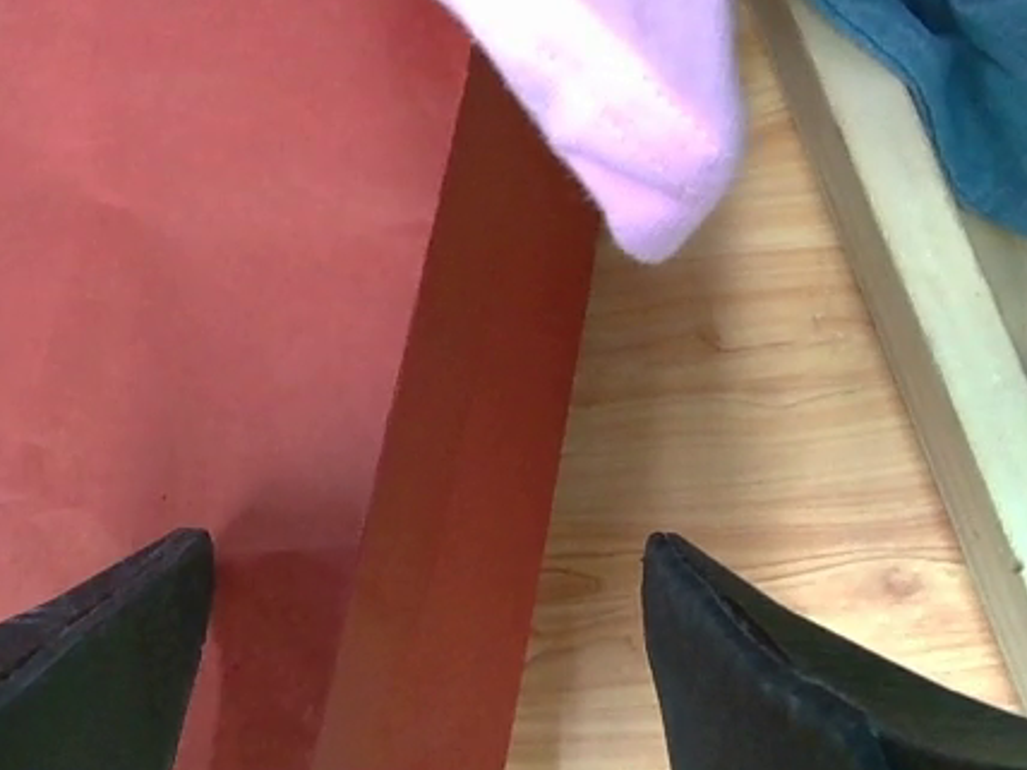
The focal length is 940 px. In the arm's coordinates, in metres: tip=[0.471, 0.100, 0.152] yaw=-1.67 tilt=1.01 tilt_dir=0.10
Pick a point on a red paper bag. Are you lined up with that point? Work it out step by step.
Red paper bag: at (125, 214)
Spot straight below the gripper: (578, 550)
Gap right in the picture ≈ -0.051 m
Gap up in the picture ≈ 0.059 m
Picture right, in the arm's axes = (cos(yaw), sin(yaw)) = (cos(-1.67), sin(-1.67)) = (-0.099, -0.995)
Picture up, in the arm's axes = (-sin(yaw), cos(yaw)) = (0.995, -0.099)
Move = gap right × picture right + gap up × picture up = -0.051 × (-0.099, -0.995) + 0.059 × (0.995, -0.099) = (0.064, 0.045) m
Goal = tip + move = (0.471, 0.100) + (0.064, 0.045) = (0.535, 0.145) m
Length of the move = √(0.064² + 0.045²) = 0.078 m
Lined up (within 0.02 m)? 0.078 ≥ 0.02, so no
